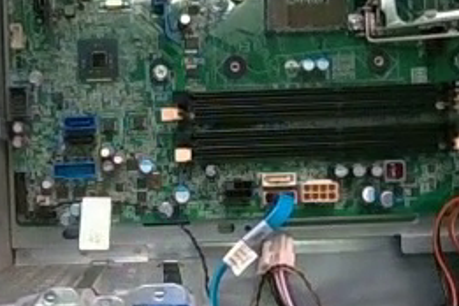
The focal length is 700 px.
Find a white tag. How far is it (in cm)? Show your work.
Position in the image: (94, 208)
Edge pixels: (95, 197), (95, 250)
Size in pixels = 250 - 197 = 53 px
Real size ≈ 2.4 cm
Depth = focal length * real size / size in pixels = 700 * 2.4 / 53 = 31.7 cm
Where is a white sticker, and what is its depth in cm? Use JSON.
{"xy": [238, 257], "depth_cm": 31.7}
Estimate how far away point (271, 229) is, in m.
0.317
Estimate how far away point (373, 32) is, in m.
0.358
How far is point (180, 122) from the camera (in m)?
0.359
